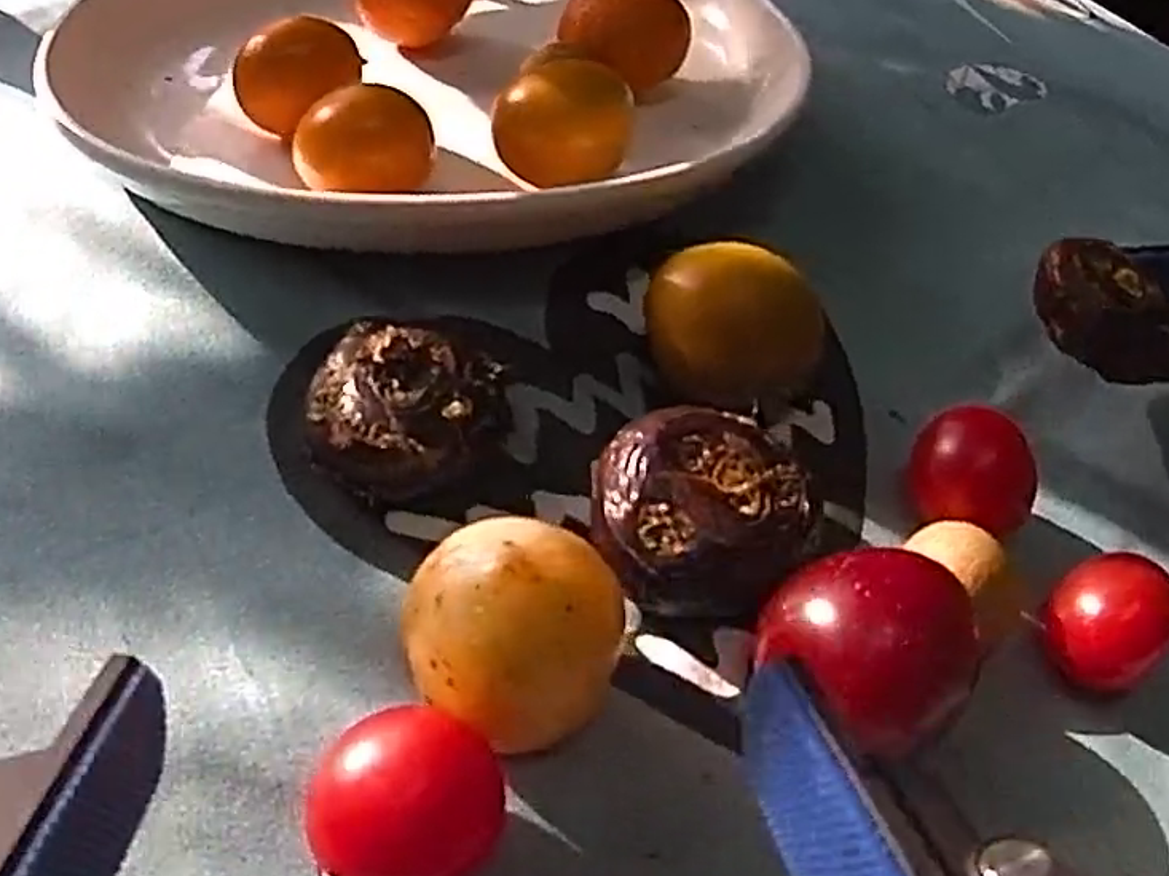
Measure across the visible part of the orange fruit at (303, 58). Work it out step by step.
True size ~ 3.9 cm
Endpoints: (242, 112), (340, 27)
Size in the image = sqrt((340 - 242)**2 + (112 - 27)**2) = 130 px
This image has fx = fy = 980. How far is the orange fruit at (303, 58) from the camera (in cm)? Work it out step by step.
Depth = focal length * true size / size in the image = 980 * 3.9 / 130 = 29.4 cm
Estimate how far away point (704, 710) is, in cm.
17.0
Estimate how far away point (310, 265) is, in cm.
25.6
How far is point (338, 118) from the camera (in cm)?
24.6
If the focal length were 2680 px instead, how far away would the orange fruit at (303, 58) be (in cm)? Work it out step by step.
Depth = focal length * true size / size in the image = 2680 * 3.9 / 130 = 80.4 cm
